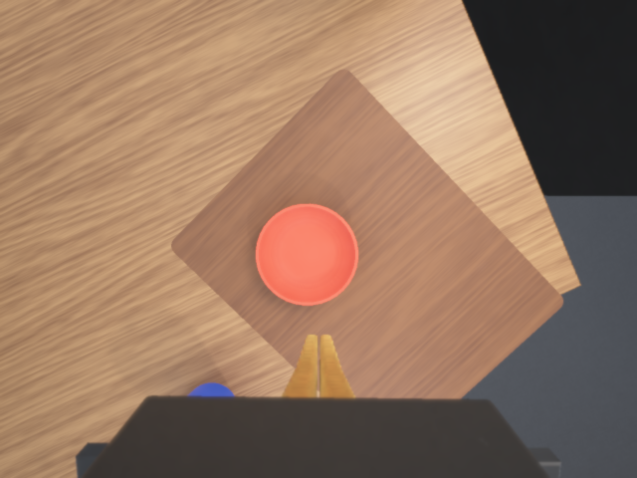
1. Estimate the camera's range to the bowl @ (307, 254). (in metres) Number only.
0.439
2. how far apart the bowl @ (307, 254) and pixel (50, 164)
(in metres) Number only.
0.295
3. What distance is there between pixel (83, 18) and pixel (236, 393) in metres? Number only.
0.438
